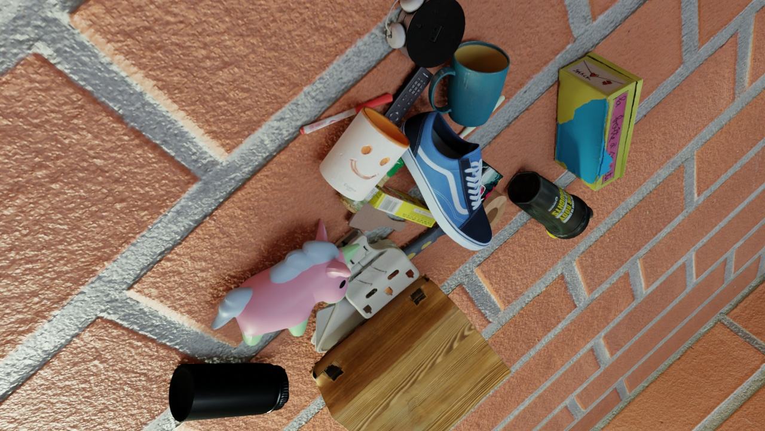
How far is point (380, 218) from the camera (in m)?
0.911
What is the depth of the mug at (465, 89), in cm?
80.6
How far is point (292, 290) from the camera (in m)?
0.769
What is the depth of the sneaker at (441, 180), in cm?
81.9
